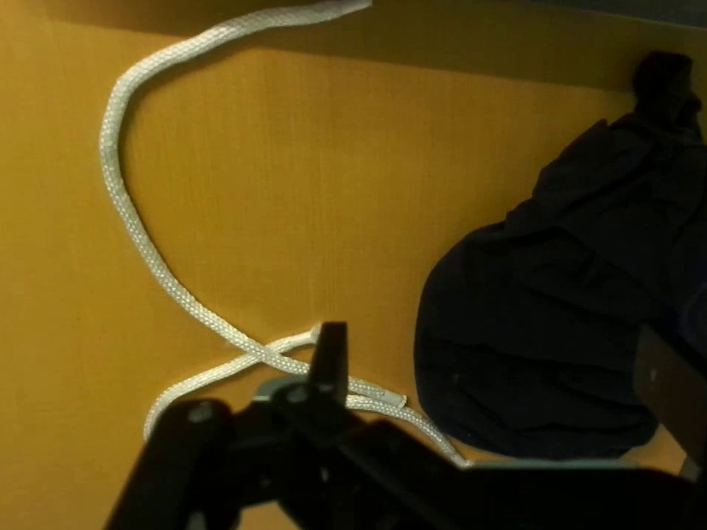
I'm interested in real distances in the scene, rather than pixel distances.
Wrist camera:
The straight-line distance between the point at 101,359 and the point at 435,401 is 33 cm.
In camera coordinates, the point at 104,392 has a depth of 56 cm.
In the real scene, the point at 478,36 and the point at 669,350 are separated by 36 cm, point to point.
In this photo, of the point at 478,36 and the point at 435,401, the more distant one is the point at 435,401.
Along the viewing axis, the point at 54,380 lies beyond the point at 669,350 by 42 cm.
The depth of the point at 101,359 is 54 cm.
